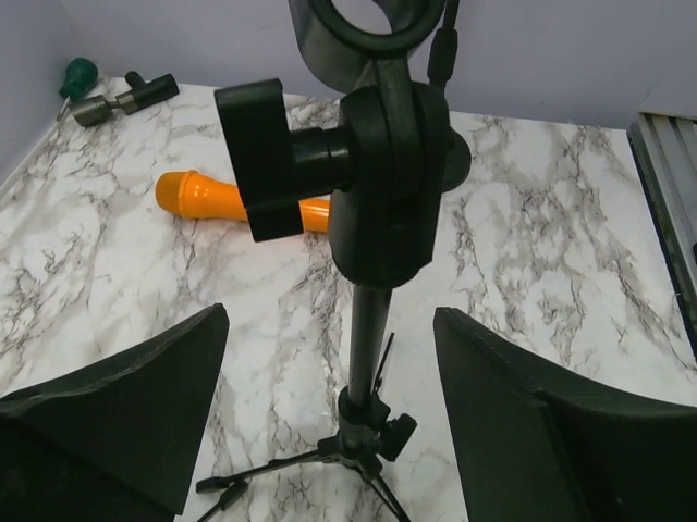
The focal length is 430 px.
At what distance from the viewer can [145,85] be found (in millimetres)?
544

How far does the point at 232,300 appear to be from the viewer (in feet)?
1.301

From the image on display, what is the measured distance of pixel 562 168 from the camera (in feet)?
1.637

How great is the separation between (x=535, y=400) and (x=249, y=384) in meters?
0.314

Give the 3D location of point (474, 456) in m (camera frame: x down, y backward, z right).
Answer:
(0.047, -0.106, 0.031)

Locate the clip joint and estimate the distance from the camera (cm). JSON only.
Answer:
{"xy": [381, 163], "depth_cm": 6.4}

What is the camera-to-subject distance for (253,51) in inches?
21.83

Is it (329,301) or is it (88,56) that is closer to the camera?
(329,301)

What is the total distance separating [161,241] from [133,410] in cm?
38.4

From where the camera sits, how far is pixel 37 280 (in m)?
0.407

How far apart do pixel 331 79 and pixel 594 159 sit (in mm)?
532

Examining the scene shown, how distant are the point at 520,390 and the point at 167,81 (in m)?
0.601

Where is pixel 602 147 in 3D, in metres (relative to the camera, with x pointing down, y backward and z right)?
(-0.146, -0.519, 0.309)

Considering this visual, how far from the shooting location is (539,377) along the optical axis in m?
0.084

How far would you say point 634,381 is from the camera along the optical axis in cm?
35.9

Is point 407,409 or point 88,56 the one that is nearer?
point 407,409

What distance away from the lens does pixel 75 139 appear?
0.517 metres

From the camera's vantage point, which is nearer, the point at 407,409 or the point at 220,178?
the point at 407,409
